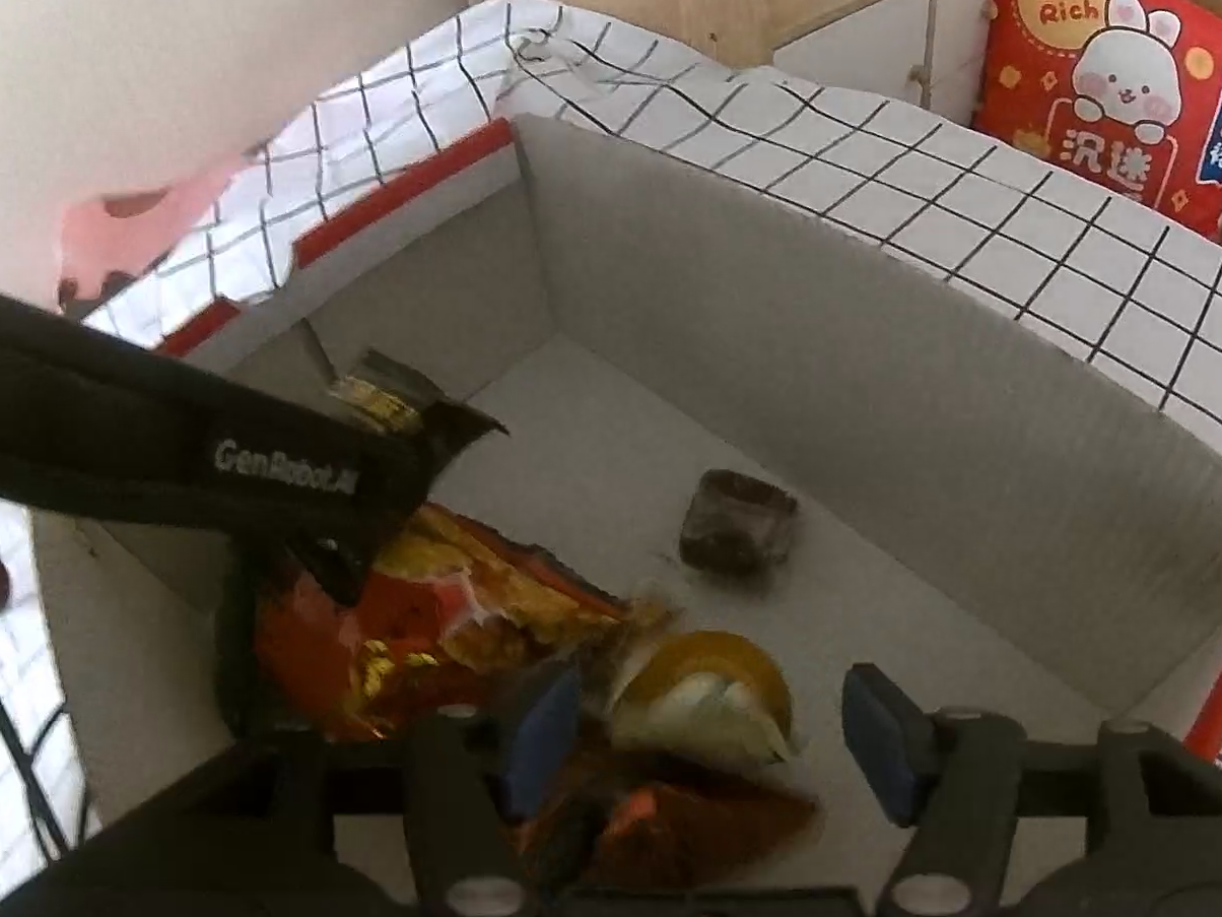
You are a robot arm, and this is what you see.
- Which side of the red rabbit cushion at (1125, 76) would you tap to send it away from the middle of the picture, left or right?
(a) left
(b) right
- a
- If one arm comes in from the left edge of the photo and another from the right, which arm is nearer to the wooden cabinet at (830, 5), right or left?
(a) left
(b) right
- b
